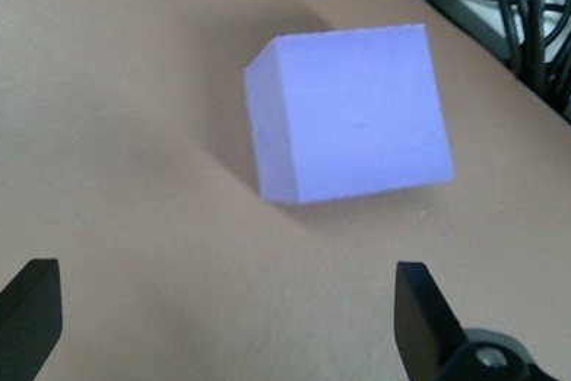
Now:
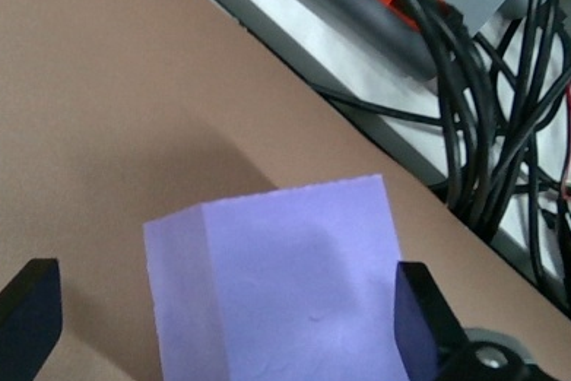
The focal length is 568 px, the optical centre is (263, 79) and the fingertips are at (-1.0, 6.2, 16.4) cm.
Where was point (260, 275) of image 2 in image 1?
[317, 90]
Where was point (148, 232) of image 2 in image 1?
[246, 74]
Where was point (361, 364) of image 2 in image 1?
[396, 158]
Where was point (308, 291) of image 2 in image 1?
[356, 105]
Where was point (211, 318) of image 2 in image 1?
[282, 118]
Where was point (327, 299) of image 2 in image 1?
[371, 112]
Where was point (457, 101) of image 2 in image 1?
out of view
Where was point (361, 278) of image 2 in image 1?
[399, 100]
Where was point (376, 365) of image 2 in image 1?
[408, 162]
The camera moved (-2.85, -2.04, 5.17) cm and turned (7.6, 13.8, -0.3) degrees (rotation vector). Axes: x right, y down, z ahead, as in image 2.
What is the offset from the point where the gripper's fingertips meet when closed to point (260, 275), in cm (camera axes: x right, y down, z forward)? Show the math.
In image 1: (317, 90)
Lens distortion: small
Without the rotation = (317, 90) rotated by (-7.6, -13.8, 0.3) degrees = (179, 167)
Disparity in y = 167 - 275 = -108 px
Pixels from centre = 167 - 79 = 88 px
Depth = (focal length × move down - pixels from centre × move ahead) / disparity = (568 × (-2.04) - 88 × 5.17) / (-108) = (-1158.72 - 454.96) / (-108) = -1613.68 / (-108) = 14.9 cm
Right of the camera = (x - centre x) × depth / focal length = (260 - 263) × 14.9 / 568 = -0.1 cm
Down from the camera = (y - centre y) × depth / focal length = (275 - 79) × 14.9 / 568 = 5.1 cm
From the fingertips = (right, down, depth) - fingertips = (-0.1, 5.1, 14.9) - (-1.0, 6.2, 16.4) = (0.9, -1.1, -1.5) cm
Between the fingers? maybe
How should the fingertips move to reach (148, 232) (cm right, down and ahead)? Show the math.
In image 1: (246, 74)
Lens distortion: small
Without the rotation = (246, 74) rotated by (-7.6, -13.8, 0.3) degrees = (104, 151)
Disparity in y = 151 - 232 = -81 px
Pixels from centre = 151 - 79 = 72 px
Depth = (focal length × move down - pixels from centre × move ahead) / disparity = (568 × (-2.04) - 72 × 5.17) / (-81) = (-1158.72 - 372.24) / (-81) = -1530.96 / (-81) = 18.9 cm
Right of the camera = (x - centre x) × depth / focal length = (148 - 263) × 18.9 / 568 = -3.8 cm
Down from the camera = (y - centre y) × depth / focal length = (232 - 79) × 18.9 / 568 = 5.1 cm
From the fingertips = (right, down, depth) - fingertips = (-3.8, 5.1, 18.9) - (-1.0, 6.2, 16.4) = (-2.8, -1.1, 2.5) cm
Between the fingers? no
